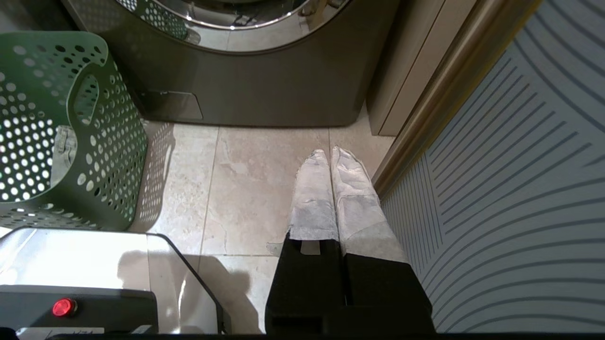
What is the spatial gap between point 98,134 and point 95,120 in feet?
0.09

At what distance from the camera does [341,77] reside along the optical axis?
756 millimetres

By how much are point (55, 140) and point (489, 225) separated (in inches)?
36.20

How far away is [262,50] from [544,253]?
60.6cm

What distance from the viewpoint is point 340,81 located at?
2.515 feet

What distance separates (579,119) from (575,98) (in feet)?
0.05

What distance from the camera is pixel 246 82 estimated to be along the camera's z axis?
0.76m

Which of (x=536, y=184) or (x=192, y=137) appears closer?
(x=536, y=184)

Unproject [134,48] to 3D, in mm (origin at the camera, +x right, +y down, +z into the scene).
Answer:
(-380, -271, 677)

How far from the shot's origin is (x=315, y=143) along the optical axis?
0.93 metres

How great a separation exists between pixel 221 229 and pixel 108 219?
0.838 feet

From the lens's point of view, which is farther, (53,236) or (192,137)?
(192,137)

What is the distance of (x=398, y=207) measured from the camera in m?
0.47

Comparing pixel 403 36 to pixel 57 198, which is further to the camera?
pixel 403 36

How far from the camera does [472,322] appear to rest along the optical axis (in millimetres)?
288

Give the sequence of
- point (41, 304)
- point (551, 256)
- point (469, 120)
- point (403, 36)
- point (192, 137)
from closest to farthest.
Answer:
point (551, 256)
point (469, 120)
point (41, 304)
point (403, 36)
point (192, 137)

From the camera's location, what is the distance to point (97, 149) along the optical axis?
22.77 inches

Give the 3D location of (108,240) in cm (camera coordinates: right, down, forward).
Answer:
(-33.0, 12.1, 50.6)

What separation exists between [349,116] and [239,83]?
334 mm

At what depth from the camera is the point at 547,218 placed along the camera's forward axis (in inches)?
8.29

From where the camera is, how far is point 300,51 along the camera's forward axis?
2.214ft

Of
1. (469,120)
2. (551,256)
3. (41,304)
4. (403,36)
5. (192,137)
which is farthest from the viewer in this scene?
(192,137)

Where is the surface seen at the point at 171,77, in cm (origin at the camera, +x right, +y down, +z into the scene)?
(-32.6, -22.6, 74.5)
